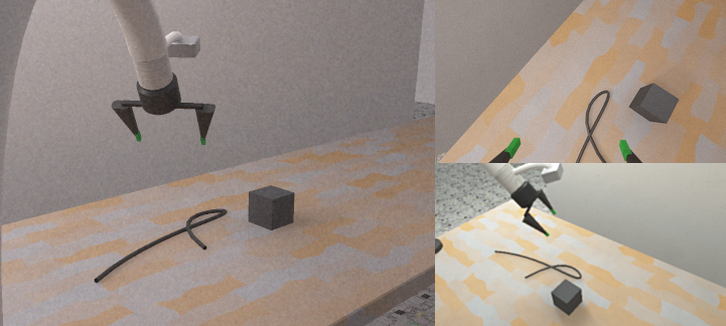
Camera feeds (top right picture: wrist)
**The cube at (654, 103) sits on which side of the fingers, left or right?**
Right!

**What depth does the camera see the cube at (654, 103) at (m)?**
0.214 meters from the camera.

